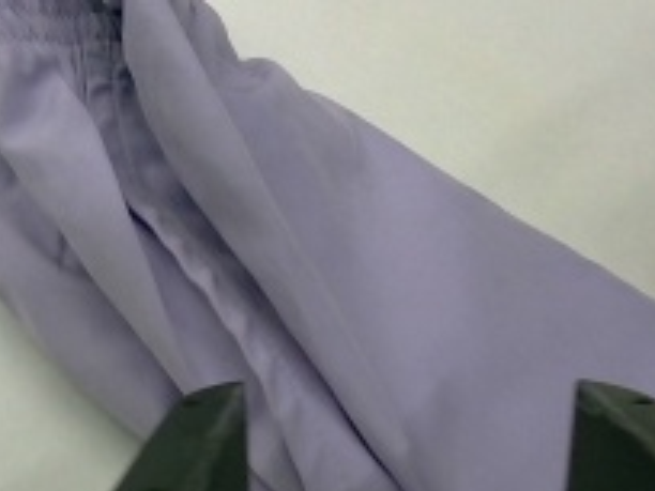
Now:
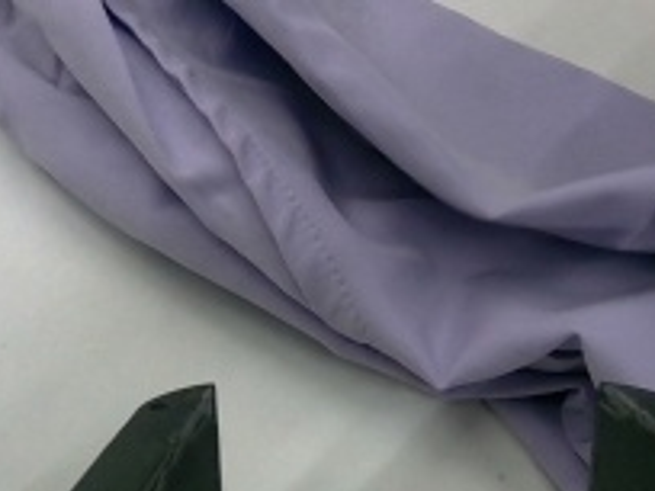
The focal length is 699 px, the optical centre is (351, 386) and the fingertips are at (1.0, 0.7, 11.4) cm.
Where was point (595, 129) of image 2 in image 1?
[604, 343]
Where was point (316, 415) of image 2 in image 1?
out of view
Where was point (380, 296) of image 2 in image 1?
out of view
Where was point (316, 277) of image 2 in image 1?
out of view
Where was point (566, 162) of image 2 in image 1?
[559, 358]
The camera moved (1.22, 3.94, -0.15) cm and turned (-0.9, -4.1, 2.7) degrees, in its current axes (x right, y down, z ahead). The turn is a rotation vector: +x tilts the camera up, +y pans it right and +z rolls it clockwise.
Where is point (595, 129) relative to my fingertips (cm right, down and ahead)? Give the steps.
Same point in image 1: (604, 343)
Lens distortion: small
With the camera's turn undone = (604, 343) rotated by (0.9, 4.1, -2.7) degrees = (660, 317)
Parallax in y = 317 - 129 = 188 px
Pixels from centre = 317 - 386 = -69 px
Depth = (focal length · move down - pixels from centre · move ahead) / parallax = (699 · 3.94 - (-69) · (-0.15)) / 188 = (2754.06 - 10.35) / 188 = 2743.71 / 188 = 14.6 cm
Right of the camera = (x - centre x) · depth / focal length = (595 - 351) · 14.6 / 699 = 5.1 cm
Down from the camera = (y - centre y) · depth / focal length = (129 - 386) · 14.6 / 699 = -5.4 cm
Offset = (right, down, depth) - fingertips = (5.1, -5.4, 14.6) - (1.0, 0.7, 11.4) = (4.1, -6.1, 3.2) cm
Between the fingers? no
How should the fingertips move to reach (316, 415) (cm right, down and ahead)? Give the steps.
Same point in image 1: out of view, so can't triangulate
Depth ≈ 14.0 cm
Right of the camera = (x - centre x) · depth / focal length = (316 - 351) · 14.0 / 699 = -0.7 cm
Down from the camera = (y - centre y) · depth / focal length = (415 - 386) · 14.0 / 699 = 0.6 cm
Offset = (right, down, depth) - fingertips = (-0.7, 0.6, 14.0) - (1.0, 0.7, 11.4) = (-1.7, -0.1, 2.6) cm
Between the fingers? no
